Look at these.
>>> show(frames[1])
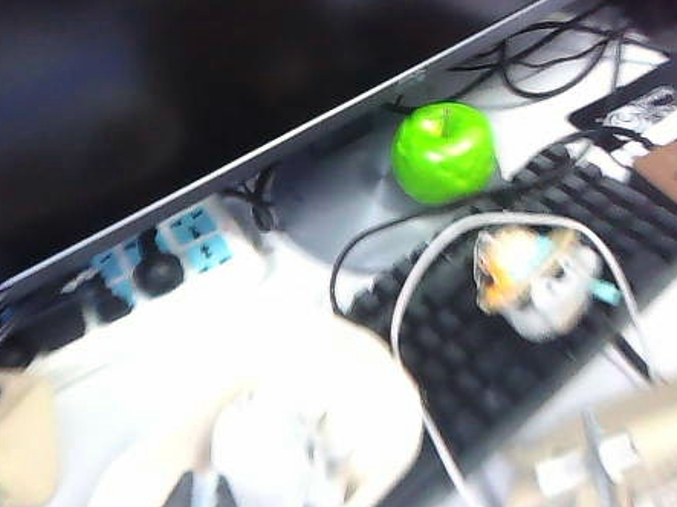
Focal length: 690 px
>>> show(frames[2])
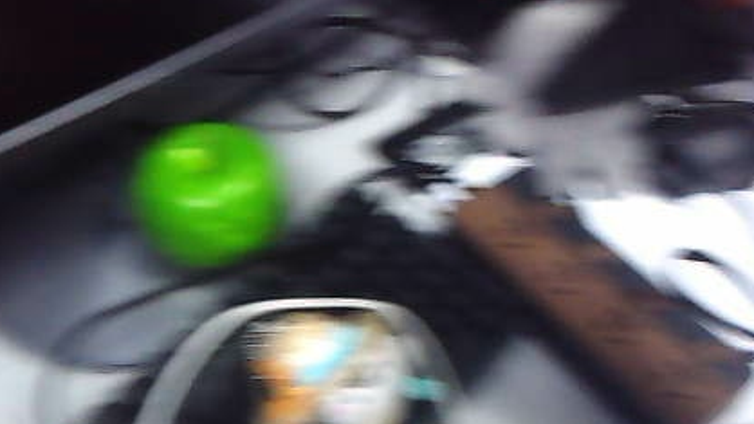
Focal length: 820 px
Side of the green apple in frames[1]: right.
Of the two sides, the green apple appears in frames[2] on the left.
